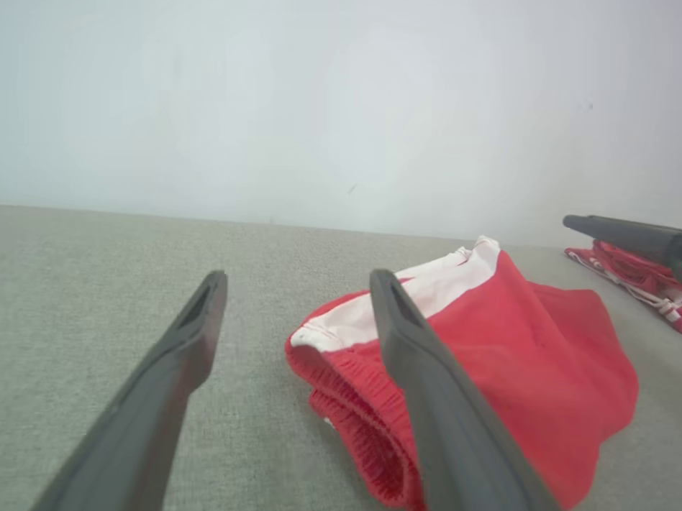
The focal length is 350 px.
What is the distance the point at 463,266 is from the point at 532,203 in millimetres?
450

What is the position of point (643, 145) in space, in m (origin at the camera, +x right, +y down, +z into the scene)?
(0.577, -0.210, 0.722)

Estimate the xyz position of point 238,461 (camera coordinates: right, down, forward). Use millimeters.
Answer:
(-49, 100, 158)

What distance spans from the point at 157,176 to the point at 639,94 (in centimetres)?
81.8

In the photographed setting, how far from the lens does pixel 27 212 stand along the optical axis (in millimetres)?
293

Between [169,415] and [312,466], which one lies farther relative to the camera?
[312,466]

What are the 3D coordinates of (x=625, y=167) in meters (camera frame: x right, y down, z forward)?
(0.553, -0.172, 0.736)

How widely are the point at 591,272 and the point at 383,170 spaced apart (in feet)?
1.062

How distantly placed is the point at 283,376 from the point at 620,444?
0.230m

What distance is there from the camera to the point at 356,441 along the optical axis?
16.5 centimetres

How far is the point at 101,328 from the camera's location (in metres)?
0.196

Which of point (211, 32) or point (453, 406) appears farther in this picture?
point (211, 32)

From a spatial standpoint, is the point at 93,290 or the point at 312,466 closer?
the point at 312,466

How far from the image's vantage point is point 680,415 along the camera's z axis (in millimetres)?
286

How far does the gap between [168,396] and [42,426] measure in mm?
145

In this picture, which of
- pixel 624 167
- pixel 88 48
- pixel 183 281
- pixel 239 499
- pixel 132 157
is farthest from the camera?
pixel 624 167

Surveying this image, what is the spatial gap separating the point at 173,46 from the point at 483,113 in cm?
46.2

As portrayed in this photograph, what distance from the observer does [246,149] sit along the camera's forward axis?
493mm

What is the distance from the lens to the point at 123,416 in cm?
5.6

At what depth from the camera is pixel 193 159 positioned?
47.5 cm

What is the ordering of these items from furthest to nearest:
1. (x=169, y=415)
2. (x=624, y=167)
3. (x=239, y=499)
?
1. (x=624, y=167)
2. (x=239, y=499)
3. (x=169, y=415)

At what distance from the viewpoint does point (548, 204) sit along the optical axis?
0.723 metres

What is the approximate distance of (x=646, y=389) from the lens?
30.0 cm
